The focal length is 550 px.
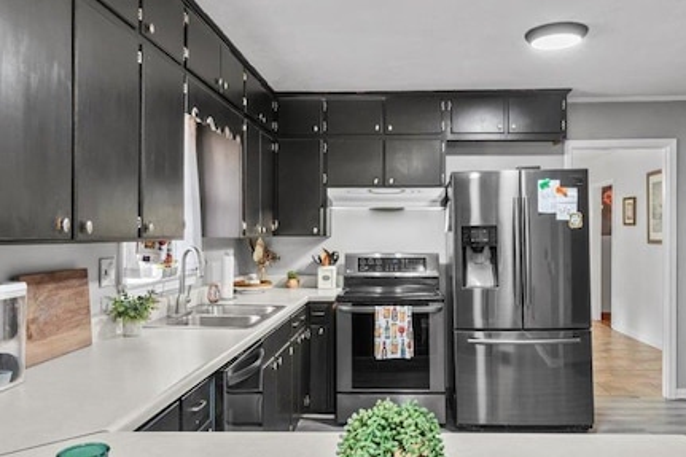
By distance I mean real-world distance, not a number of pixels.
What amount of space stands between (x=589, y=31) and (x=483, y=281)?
5.44ft

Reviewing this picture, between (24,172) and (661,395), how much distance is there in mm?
4625

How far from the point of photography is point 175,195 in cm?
240

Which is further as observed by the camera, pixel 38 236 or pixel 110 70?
pixel 110 70

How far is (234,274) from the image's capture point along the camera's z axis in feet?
13.6

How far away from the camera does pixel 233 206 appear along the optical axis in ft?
11.4

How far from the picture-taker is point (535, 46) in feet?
9.68

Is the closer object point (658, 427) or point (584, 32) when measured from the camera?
point (584, 32)

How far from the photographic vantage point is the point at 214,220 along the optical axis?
3351mm

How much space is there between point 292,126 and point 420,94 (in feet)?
3.38

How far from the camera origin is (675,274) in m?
4.14

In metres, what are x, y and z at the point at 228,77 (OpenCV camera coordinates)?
(-0.64, -0.85, 3.17)

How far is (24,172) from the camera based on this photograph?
1481mm

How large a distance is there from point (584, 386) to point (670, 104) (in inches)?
92.9

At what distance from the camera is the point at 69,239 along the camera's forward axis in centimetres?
167

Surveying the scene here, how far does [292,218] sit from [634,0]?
2.73m

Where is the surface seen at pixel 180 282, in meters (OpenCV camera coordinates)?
(-0.90, 0.31, 3.14)

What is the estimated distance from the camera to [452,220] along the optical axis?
3690mm

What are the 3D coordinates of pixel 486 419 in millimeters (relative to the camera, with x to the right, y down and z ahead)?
(949, 1261, 3533)

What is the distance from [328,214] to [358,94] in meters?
0.96

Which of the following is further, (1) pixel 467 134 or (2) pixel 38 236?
(1) pixel 467 134

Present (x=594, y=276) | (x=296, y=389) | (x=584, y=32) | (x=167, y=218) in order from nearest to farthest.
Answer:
(x=167, y=218)
(x=584, y=32)
(x=296, y=389)
(x=594, y=276)

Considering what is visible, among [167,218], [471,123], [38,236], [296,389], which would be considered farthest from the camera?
[471,123]
